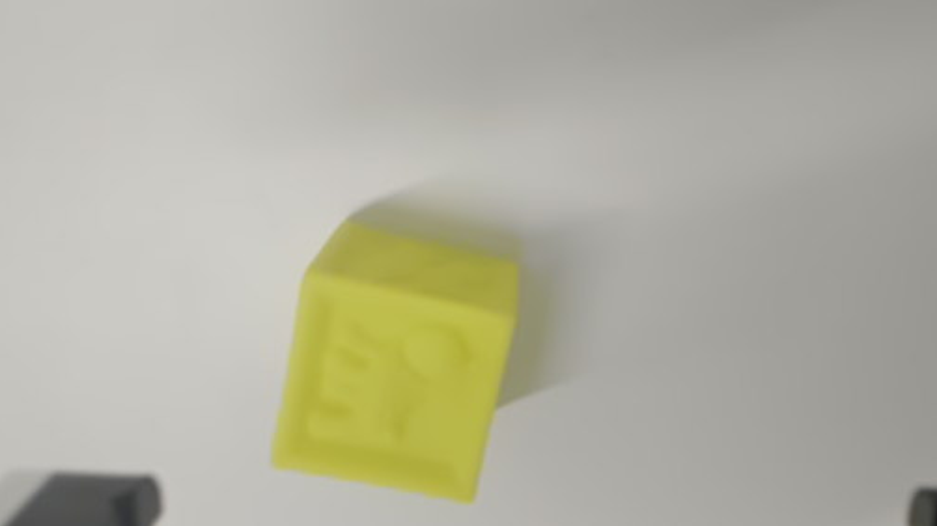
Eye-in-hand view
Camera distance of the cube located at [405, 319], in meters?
Approximately 0.238 meters.
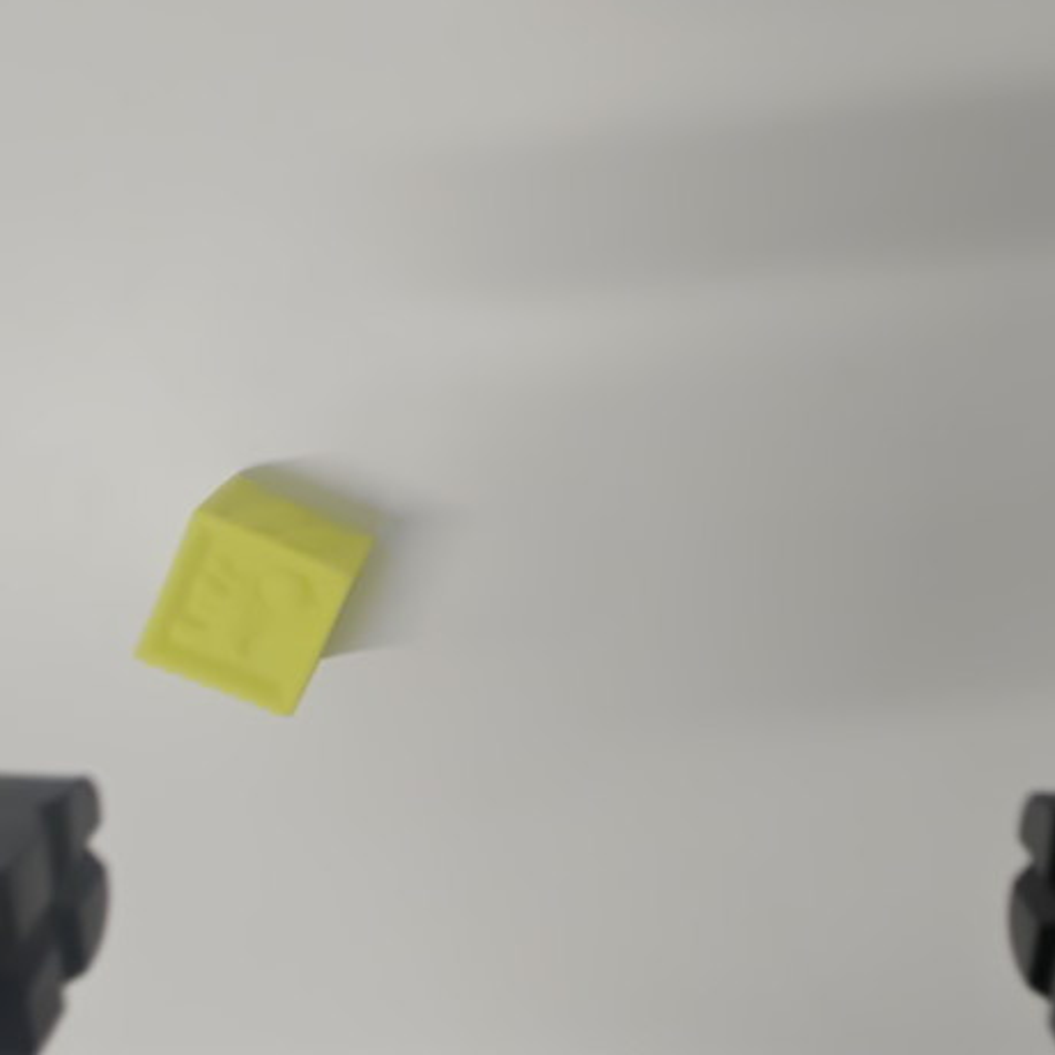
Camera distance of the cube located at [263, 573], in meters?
Approximately 0.373 meters.
